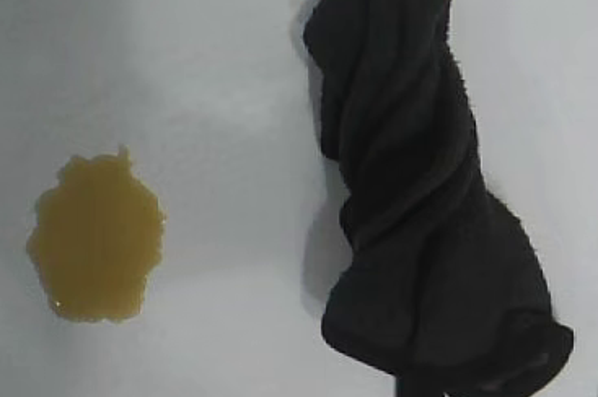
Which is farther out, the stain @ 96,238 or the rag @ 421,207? the stain
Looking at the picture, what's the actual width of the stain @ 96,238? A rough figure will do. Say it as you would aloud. forty-nine millimetres
